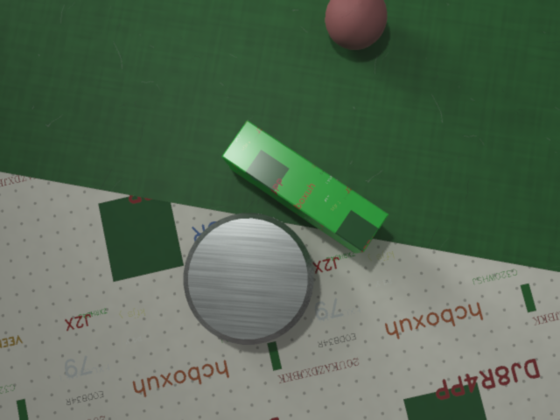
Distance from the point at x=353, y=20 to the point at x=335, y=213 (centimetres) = 13.0
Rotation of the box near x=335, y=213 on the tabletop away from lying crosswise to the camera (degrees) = 34
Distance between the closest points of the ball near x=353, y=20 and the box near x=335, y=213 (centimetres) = 8.5
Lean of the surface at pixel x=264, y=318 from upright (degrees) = 90
